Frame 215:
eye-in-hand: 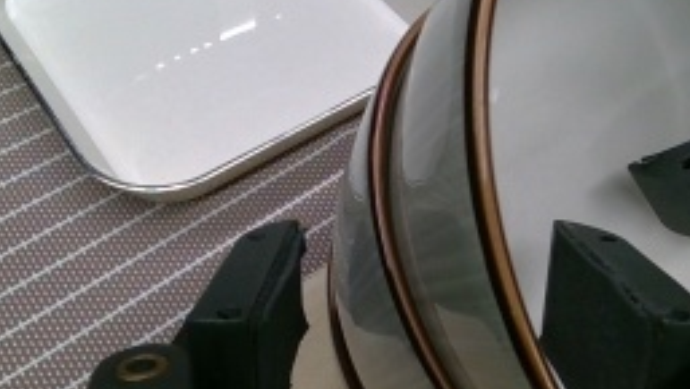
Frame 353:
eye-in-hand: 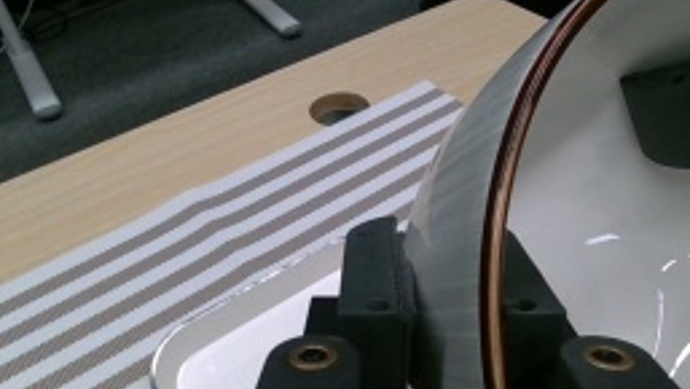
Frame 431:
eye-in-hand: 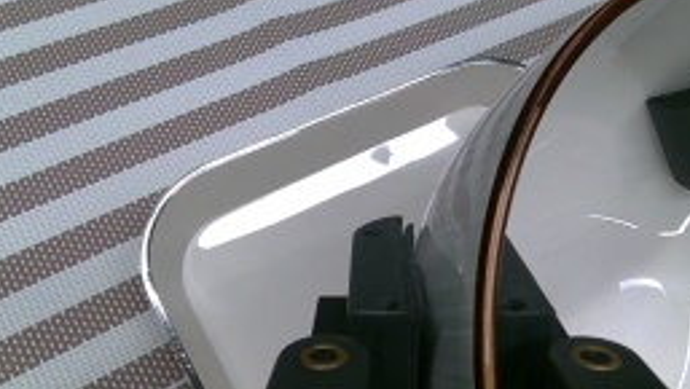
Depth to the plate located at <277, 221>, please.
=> 18.7 centimetres.
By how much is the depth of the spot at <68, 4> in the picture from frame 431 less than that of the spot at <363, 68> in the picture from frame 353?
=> 31.2 centimetres.
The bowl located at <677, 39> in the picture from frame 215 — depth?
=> 11.8 centimetres.
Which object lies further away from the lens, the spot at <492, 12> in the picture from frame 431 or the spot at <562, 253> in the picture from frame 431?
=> The spot at <492, 12> in the picture from frame 431.
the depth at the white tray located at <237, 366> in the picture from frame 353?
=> 30.8 centimetres.
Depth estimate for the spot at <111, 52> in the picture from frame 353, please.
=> 188.4 centimetres.
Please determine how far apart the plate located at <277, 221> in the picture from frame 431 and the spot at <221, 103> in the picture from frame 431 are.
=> 5.0 centimetres.
